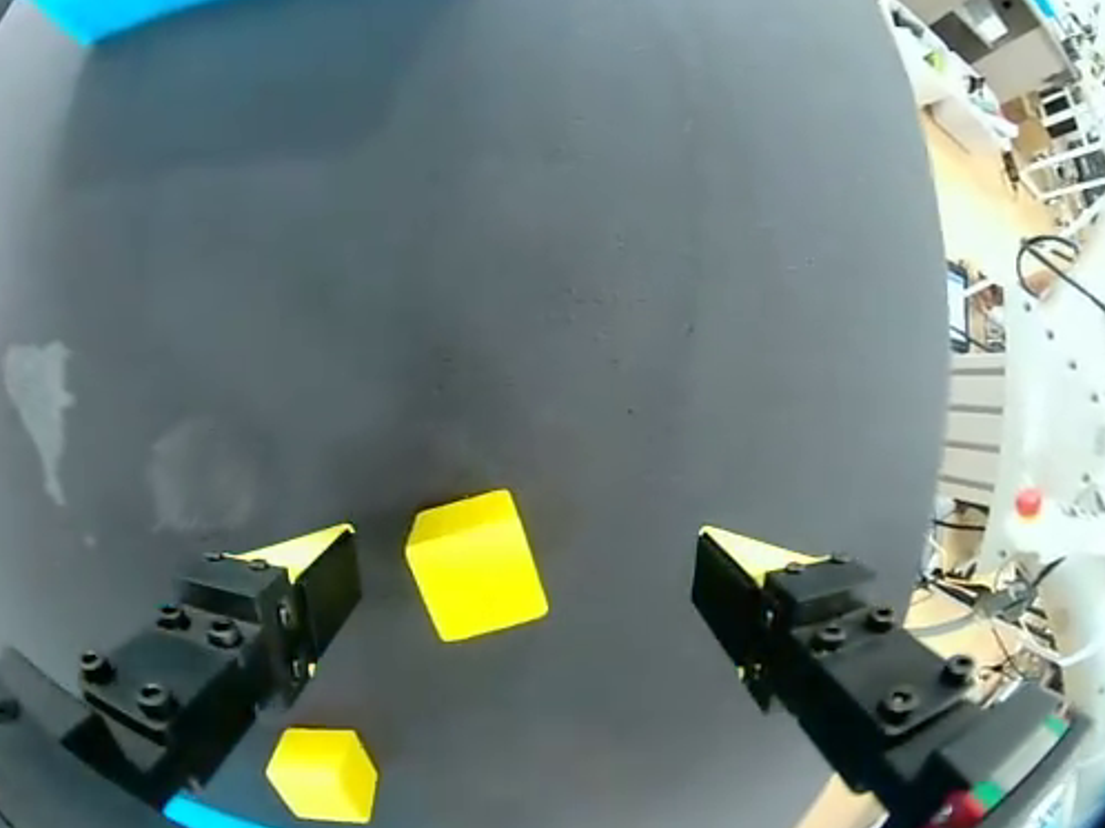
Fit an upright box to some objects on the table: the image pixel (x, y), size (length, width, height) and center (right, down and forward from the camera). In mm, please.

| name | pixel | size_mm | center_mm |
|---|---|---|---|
| yellow cube | [473, 569] | [33, 30, 31] | [-21, 40, 126] |

